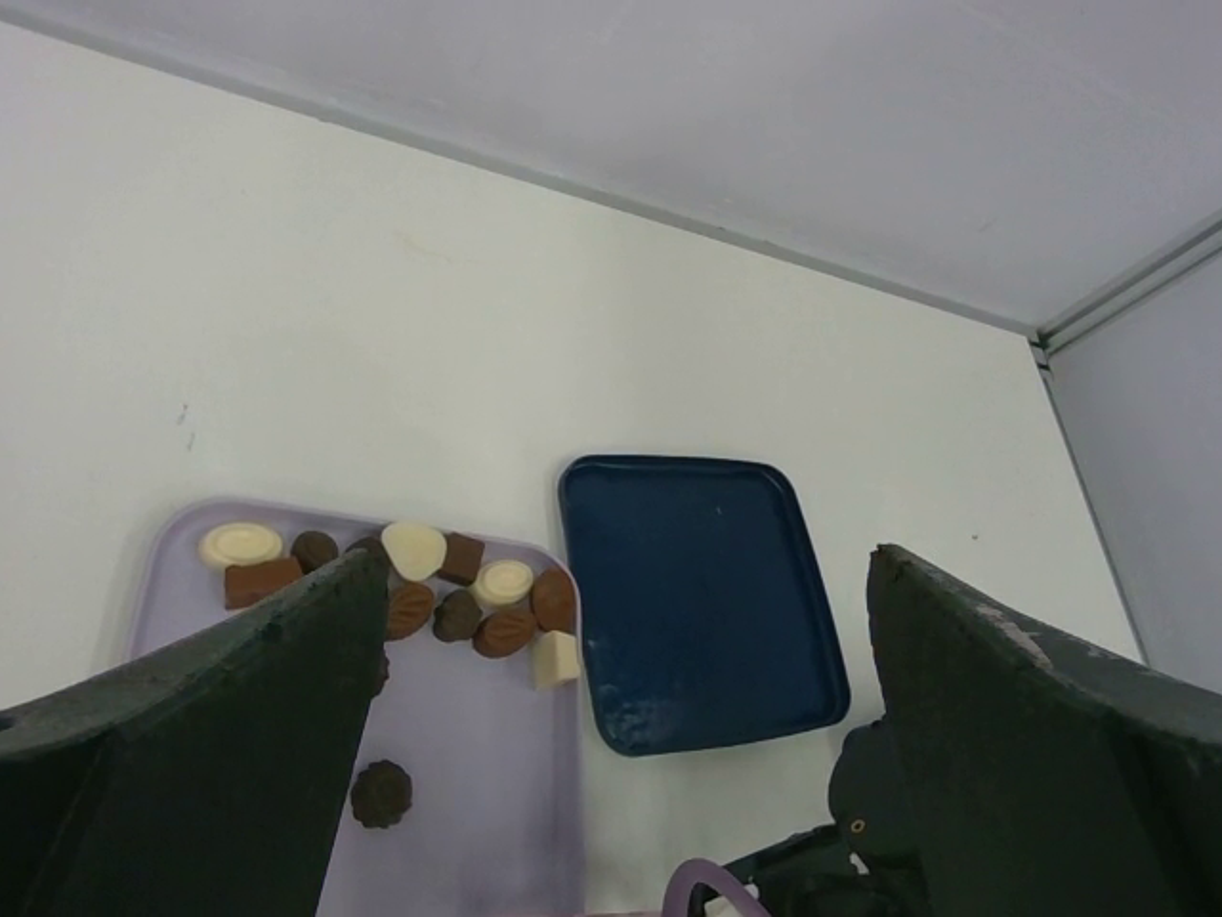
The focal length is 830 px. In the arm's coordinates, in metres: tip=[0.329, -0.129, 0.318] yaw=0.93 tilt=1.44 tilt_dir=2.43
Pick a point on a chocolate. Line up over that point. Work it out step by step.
Chocolate: at (457, 619)
Spot straight below the gripper: (327, 804)
Error right in the picture ≈ 0.048 m
Error up in the picture ≈ 0.092 m
Picture right, in the arm's axes = (cos(yaw), sin(yaw)) = (cos(0.93), sin(0.93)) = (0.598, 0.802)
Picture up, in the arm's axes = (-sin(yaw), cos(yaw)) = (-0.802, 0.598)
Move = error right × picture right + error up × picture up = 0.048 × (0.598, 0.802) + 0.092 × (-0.802, 0.598) = (-0.045, 0.094) m
Goal = tip + move = (0.329, -0.129) + (-0.045, 0.094) = (0.284, -0.035) m
Distance to move = √((-0.045)² + 0.094²) = 0.104 m
Lined up before moving (within 0.02 m)? 0.104 ≥ 0.02, so no
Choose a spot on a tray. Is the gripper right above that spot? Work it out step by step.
Tray: at (715, 669)
Spot straight below the gripper: (327, 804)
Error right in the picture ≈ 0.215 m
Error up in the picture ≈ 0.092 m
Picture right, in the arm's axes = (cos(yaw), sin(yaw)) = (cos(0.93), sin(0.93)) = (0.598, 0.802)
Picture up, in the arm's axes = (-sin(yaw), cos(yaw)) = (-0.802, 0.598)
Move = error right × picture right + error up × picture up = 0.215 × (0.598, 0.802) + 0.092 × (-0.802, 0.598) = (0.055, 0.227) m
Goal = tip + move = (0.329, -0.129) + (0.055, 0.227) = (0.384, 0.098) m
Distance to move = √(0.055² + 0.227²) = 0.234 m
Lined up (within 0.02 m)? 0.234 ≥ 0.02, so no
